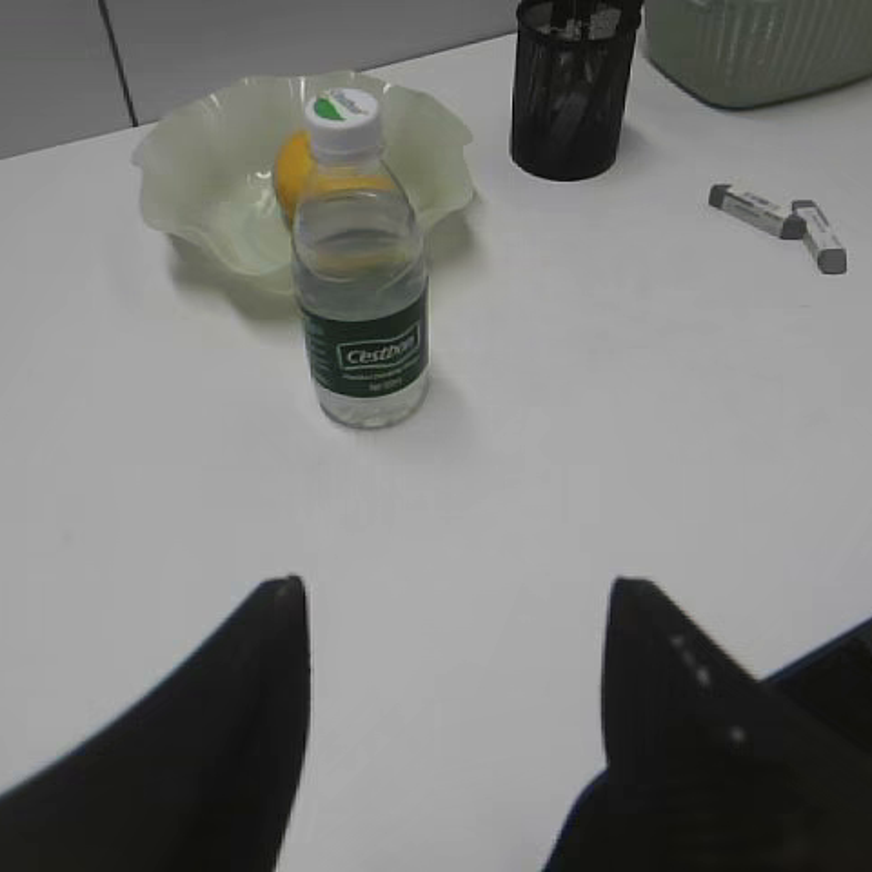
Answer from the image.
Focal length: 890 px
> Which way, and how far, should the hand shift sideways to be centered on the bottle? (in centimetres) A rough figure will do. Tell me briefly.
Maybe 4 cm left.
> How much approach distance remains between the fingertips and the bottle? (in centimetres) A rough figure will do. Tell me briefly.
29 cm from the fingertips.
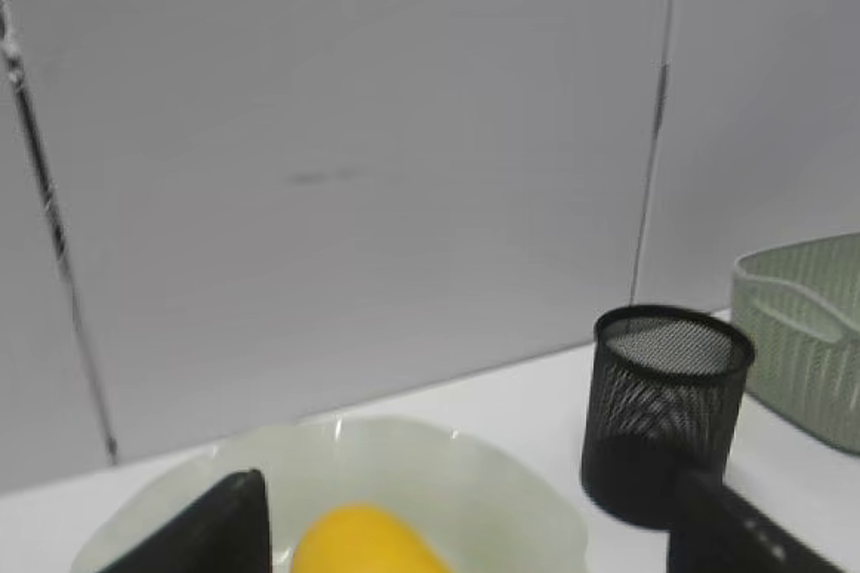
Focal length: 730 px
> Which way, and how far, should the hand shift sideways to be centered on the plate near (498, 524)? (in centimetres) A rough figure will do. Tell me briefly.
Maybe 2 cm right.
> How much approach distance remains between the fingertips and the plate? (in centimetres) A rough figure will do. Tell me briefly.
19 cm from the fingertips.
